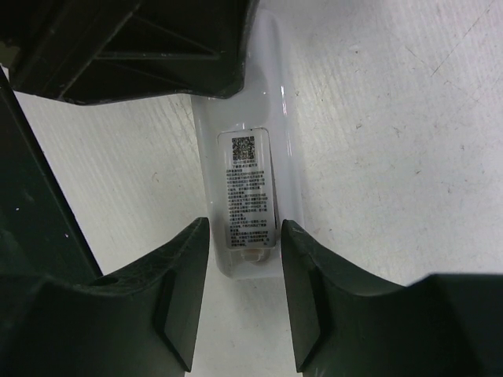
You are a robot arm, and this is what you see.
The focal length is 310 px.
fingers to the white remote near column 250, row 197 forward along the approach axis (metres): 0.011
